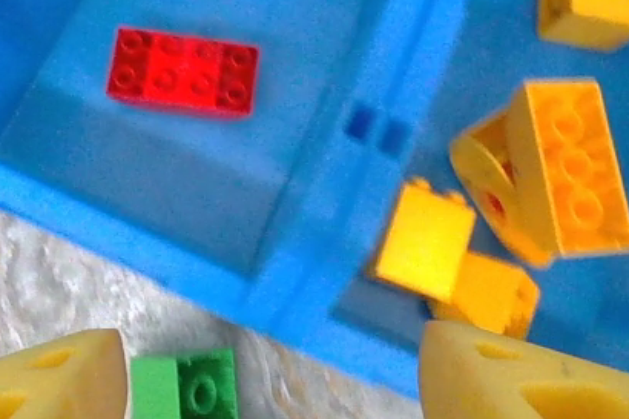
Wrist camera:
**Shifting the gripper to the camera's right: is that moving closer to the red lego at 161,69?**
no

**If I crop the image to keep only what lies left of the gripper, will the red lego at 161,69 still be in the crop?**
yes

